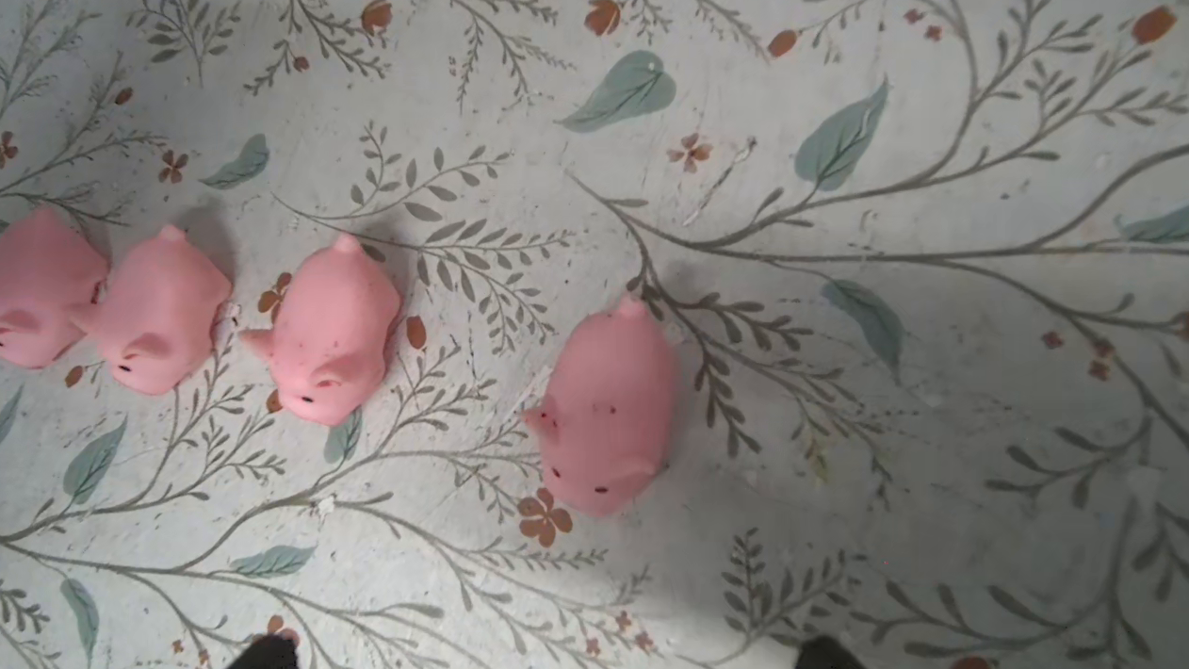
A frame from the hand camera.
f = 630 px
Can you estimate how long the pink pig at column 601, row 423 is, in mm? 46 mm
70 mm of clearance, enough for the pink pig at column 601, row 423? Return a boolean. True
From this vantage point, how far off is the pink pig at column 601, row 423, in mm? 146 mm
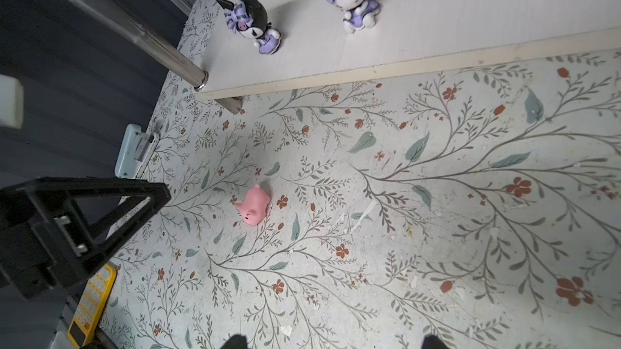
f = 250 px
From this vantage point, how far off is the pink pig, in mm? 312 mm
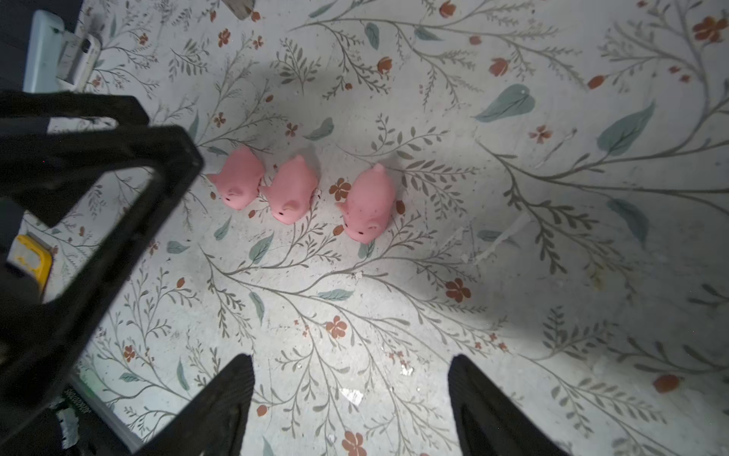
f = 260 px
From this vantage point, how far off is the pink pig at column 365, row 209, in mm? 162 mm
